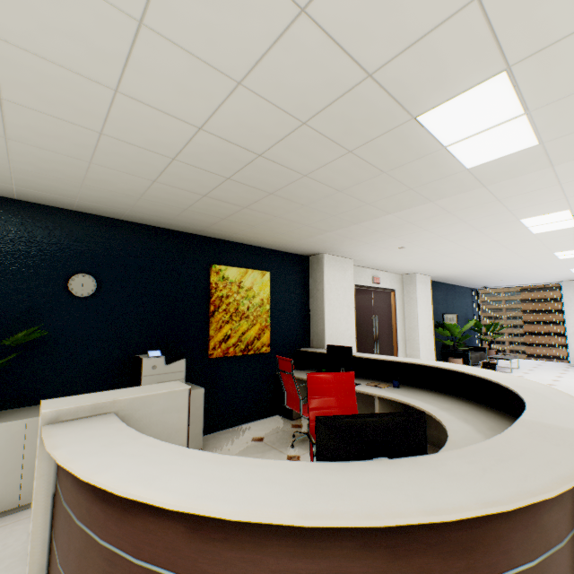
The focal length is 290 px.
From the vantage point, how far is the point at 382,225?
4.04m

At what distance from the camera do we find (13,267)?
3043 millimetres

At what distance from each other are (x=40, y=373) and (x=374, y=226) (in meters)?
4.41

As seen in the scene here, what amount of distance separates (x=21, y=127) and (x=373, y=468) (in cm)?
291

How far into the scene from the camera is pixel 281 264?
552cm

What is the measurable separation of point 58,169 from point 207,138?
1.48m

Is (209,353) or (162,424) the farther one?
(209,353)

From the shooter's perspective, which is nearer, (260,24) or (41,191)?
(260,24)

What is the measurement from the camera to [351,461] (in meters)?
1.20

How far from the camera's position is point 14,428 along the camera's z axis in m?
2.59

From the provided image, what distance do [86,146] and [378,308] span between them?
7082 millimetres

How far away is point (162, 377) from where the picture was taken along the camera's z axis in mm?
3473

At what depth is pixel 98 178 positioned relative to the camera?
2641 millimetres

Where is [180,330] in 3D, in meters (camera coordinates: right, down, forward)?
(-1.54, 0.63, 4.15)

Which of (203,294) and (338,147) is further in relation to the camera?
(203,294)

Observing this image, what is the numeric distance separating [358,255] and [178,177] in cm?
414

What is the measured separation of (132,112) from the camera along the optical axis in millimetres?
1805

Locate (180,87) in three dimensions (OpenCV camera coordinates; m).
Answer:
(-0.60, -1.12, 1.61)

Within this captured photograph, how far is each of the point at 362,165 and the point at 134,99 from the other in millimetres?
1717

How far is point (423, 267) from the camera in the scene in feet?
24.5

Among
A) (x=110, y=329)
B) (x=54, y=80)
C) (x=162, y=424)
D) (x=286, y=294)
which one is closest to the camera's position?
(x=54, y=80)

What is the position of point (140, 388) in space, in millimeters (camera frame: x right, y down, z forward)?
(-1073, 745, 2100)

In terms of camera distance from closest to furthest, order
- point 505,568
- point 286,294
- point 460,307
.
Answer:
point 505,568
point 286,294
point 460,307
